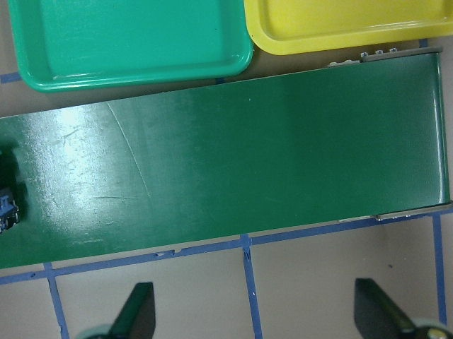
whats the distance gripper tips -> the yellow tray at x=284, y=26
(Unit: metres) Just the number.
0.309
